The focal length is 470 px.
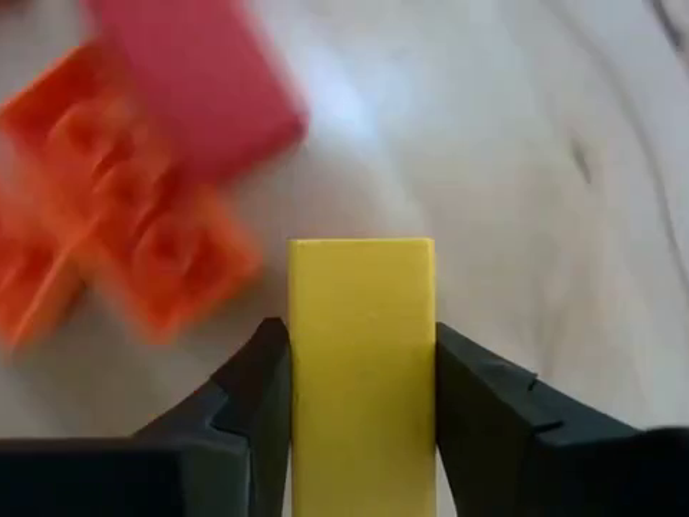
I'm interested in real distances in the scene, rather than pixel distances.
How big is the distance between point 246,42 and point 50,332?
105 mm

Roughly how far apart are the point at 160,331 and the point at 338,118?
2.97 inches

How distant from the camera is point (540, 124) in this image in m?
0.136

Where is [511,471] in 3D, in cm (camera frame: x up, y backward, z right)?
(-3.0, -6.7, 2.3)

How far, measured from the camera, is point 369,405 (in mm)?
90

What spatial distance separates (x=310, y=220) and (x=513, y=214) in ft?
0.194

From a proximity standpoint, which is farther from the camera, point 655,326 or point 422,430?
point 655,326

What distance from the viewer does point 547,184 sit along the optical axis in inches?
5.48

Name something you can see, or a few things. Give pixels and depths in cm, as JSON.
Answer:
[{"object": "yellow block", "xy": [361, 331], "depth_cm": 9.0}]

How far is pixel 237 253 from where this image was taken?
0.115m

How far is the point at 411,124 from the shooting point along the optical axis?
0.135m

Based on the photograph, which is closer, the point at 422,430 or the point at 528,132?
the point at 422,430

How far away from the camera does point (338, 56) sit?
0.429 ft

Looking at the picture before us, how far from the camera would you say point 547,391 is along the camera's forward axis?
0.074 meters

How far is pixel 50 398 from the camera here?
14.1cm

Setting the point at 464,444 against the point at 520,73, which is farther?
the point at 520,73

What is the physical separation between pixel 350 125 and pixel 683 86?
0.094 m

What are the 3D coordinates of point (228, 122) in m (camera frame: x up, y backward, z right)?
(0.030, -0.103, -0.026)
